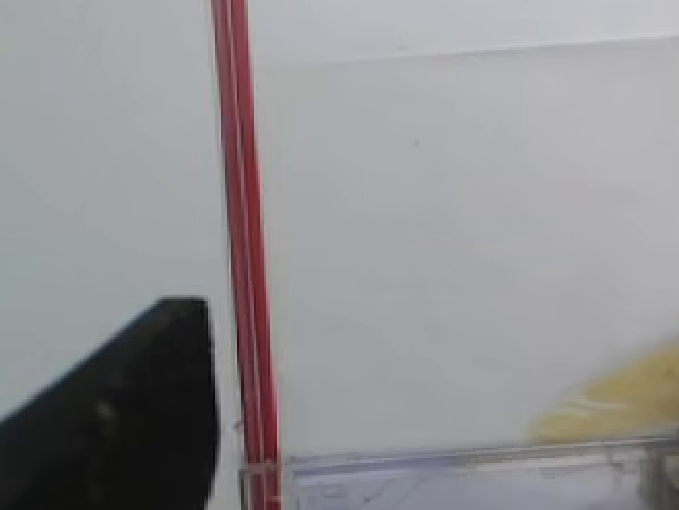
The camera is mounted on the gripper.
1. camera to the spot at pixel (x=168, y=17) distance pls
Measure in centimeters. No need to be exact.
The camera sees the spot at pixel (x=168, y=17) at a depth of 32 centimeters.
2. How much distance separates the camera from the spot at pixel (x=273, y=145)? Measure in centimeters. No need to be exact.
Seen from the camera, the spot at pixel (x=273, y=145) lies at a depth of 32 centimeters.
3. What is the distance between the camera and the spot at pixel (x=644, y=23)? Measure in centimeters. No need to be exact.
From the viewpoint of this photo, the spot at pixel (x=644, y=23) is 30 centimeters away.
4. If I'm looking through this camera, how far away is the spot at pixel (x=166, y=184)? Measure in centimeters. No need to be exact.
Along the camera's viewing axis, the spot at pixel (x=166, y=184) is 33 centimeters out.
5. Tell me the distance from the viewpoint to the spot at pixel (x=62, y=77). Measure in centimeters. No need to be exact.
The camera sees the spot at pixel (x=62, y=77) at a depth of 32 centimeters.
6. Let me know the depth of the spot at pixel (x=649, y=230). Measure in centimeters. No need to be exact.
The depth at the spot at pixel (x=649, y=230) is 32 centimeters.
